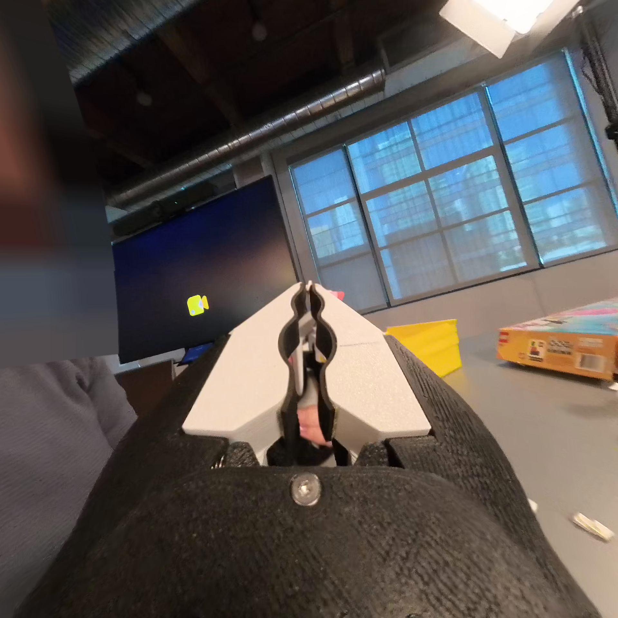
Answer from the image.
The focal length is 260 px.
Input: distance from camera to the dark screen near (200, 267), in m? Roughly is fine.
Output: 1.86 m.
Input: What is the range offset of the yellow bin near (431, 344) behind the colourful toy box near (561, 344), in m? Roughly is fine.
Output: 0.12 m.
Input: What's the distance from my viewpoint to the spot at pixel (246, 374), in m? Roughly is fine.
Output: 0.08 m.
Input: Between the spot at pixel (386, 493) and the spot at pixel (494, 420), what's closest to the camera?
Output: The spot at pixel (386, 493).
